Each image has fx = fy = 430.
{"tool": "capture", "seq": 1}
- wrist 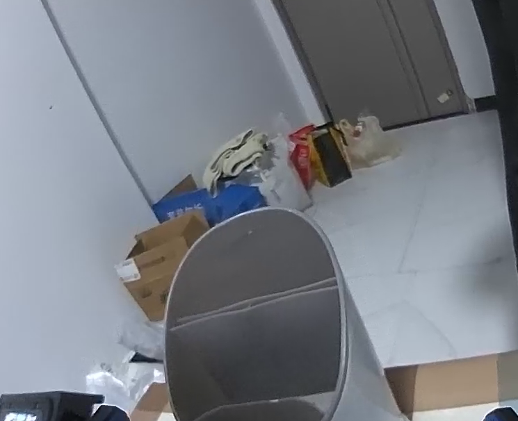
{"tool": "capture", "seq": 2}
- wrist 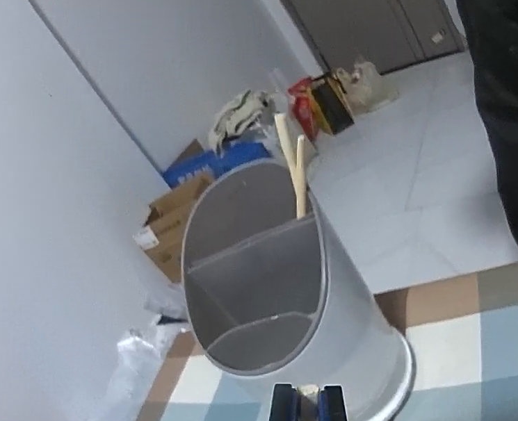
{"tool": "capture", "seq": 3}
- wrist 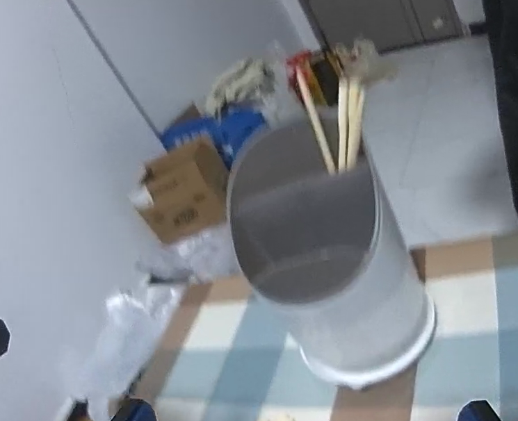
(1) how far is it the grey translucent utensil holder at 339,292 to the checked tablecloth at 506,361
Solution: 0.14 meters
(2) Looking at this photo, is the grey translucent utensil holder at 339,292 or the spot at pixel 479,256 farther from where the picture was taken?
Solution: the spot at pixel 479,256
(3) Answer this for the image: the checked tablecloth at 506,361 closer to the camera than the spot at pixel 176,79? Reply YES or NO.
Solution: YES
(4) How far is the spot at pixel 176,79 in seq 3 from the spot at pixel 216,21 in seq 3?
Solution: 0.46 meters
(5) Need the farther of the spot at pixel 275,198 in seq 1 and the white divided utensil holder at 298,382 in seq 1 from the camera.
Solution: the spot at pixel 275,198 in seq 1
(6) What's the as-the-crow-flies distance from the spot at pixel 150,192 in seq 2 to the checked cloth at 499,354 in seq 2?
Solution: 1.31 meters
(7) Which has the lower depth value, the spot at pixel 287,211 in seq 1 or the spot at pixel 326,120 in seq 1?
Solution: the spot at pixel 287,211 in seq 1
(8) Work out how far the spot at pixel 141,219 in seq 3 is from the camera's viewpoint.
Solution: 1.36 meters
